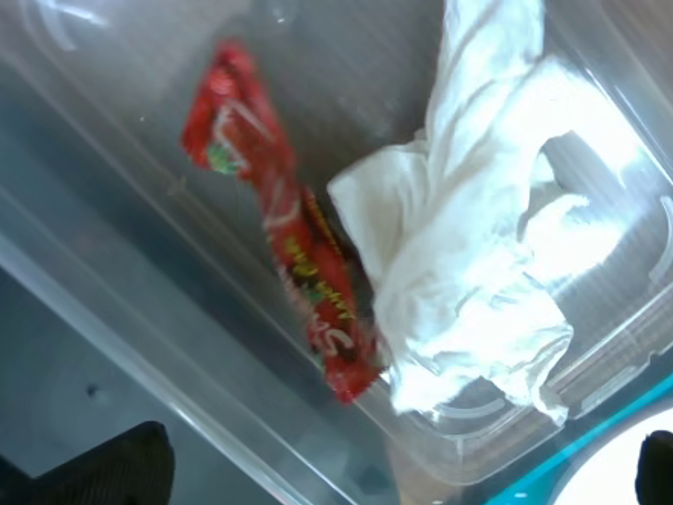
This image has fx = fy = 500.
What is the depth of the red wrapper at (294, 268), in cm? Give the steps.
True size ≈ 13.4 cm
Endpoints: (205, 75), (353, 397)
Apparent size = √((353 − 205)² + (397 − 75)²) = 354 px
Distance = focal length × true size / apparent size = 500 × 13.4 / 354 = 18.9 cm
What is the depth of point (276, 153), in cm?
18.8
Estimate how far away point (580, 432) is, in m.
0.25
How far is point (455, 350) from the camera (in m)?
0.20
